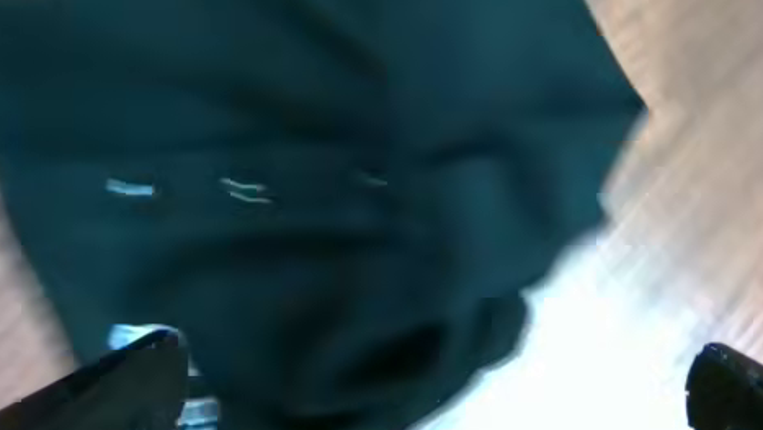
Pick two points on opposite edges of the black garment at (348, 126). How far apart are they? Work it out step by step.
Physical size ≈ 27.4 cm
Endpoints: (37, 271), (588, 15)
Size in pixels = √((588 − 37)² + (271 − 15)²) = 608 px
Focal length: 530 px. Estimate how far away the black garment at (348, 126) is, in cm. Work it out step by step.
Distance from the camera = focal length × physical size ÷ size in pixels = 530 × 27.4 ÷ 608 = 23.9 cm
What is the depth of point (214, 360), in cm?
23.3
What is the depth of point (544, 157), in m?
0.26
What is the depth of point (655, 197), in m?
0.27
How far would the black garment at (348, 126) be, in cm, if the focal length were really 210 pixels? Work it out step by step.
Distance from the camera = focal length × physical size ÷ size in pixels = 210 × 27.4 ÷ 608 = 9.5 cm
